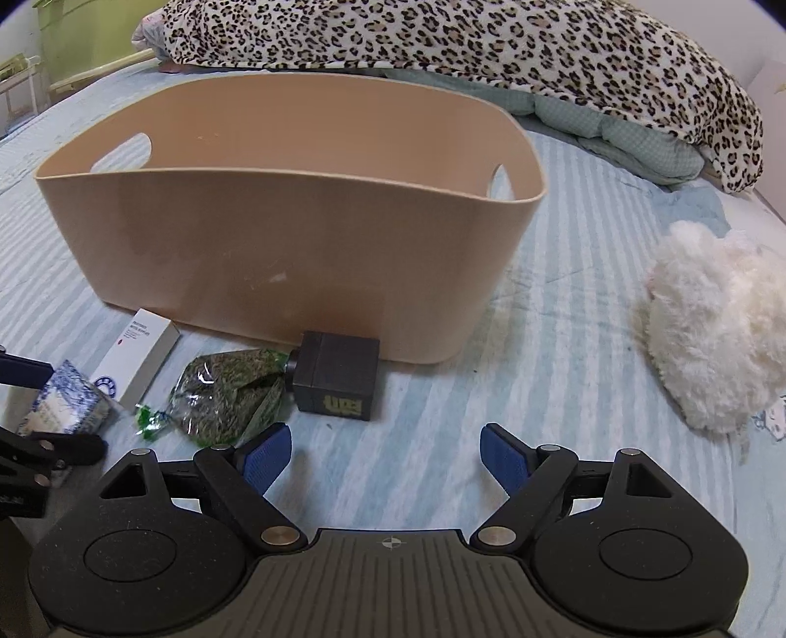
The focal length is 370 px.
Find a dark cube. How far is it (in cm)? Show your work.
Position in the image: (339, 376)
Endpoints: (286, 368), (376, 380)
Span in the image = sqrt((376 - 286)^2 + (380 - 368)^2) = 91 px
Actual span ≈ 4.5 cm
Distance from the camera = focal length * actual span / span in the image = 370 * 4.5 / 91 = 18.3 cm
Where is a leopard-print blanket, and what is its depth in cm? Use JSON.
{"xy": [491, 54], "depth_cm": 47.3}
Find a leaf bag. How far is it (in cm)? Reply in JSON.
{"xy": [231, 393], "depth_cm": 15.9}
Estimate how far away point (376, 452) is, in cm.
17.9
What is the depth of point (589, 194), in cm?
41.8
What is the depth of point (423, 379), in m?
0.21
